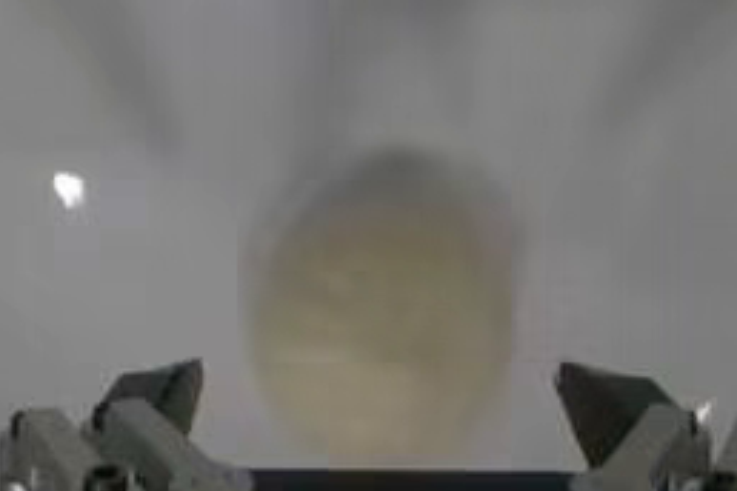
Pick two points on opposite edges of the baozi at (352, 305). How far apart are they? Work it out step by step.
Real size ~ 8.8 cm
Opposite edges: (247, 305), (512, 305)
Size in the image = 512 - 247 = 265 px
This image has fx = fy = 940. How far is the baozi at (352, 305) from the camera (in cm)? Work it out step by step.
Depth = focal length * real size / size in the image = 940 * 8.8 / 265 = 31.2 cm
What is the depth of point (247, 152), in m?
0.293
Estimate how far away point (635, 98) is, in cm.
30.9
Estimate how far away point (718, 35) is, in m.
0.308
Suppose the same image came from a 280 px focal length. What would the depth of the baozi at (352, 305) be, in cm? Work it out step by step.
Depth = focal length * real size / size in the image = 280 * 8.8 / 265 = 9.3 cm
